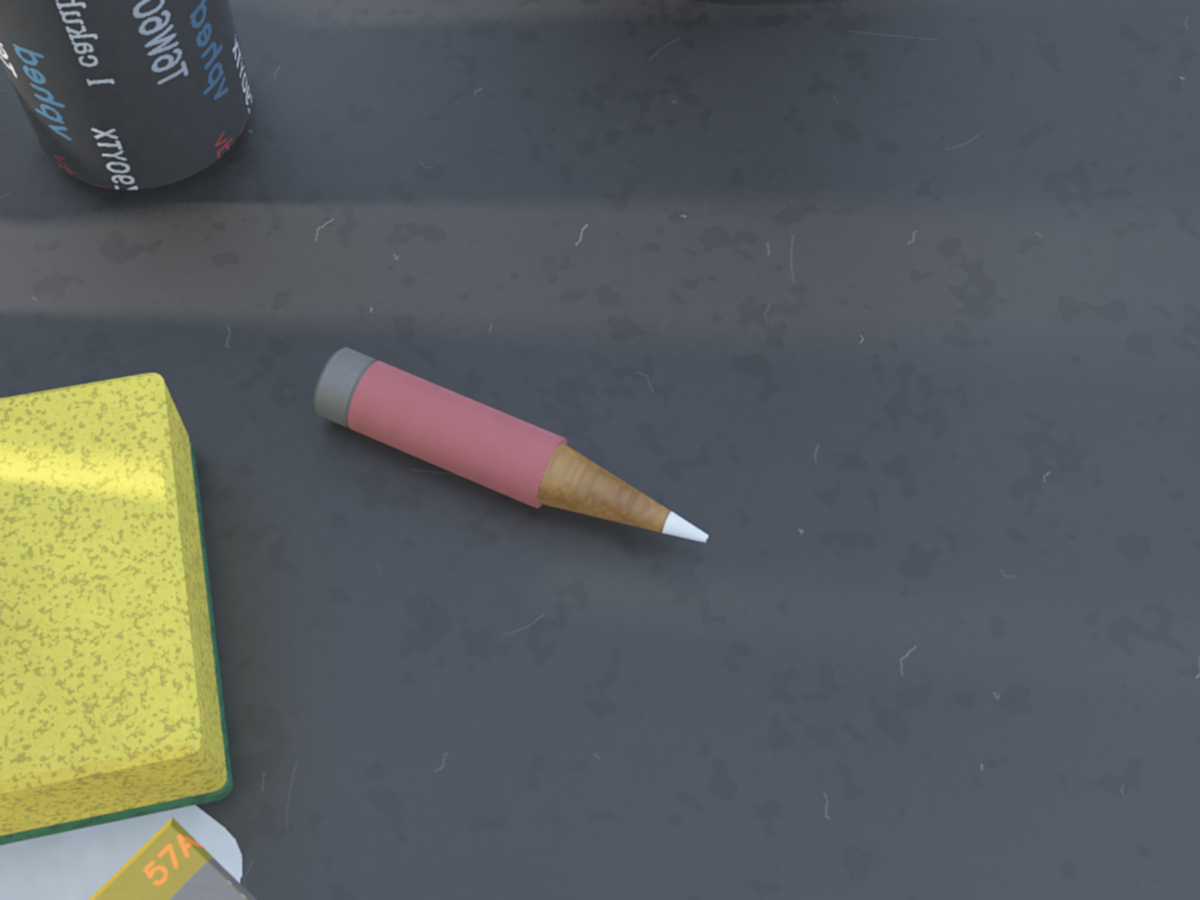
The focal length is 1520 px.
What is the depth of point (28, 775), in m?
0.31
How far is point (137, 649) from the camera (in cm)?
31.9
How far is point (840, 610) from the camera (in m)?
0.37
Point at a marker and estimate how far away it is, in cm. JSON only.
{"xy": [480, 443], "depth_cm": 36.7}
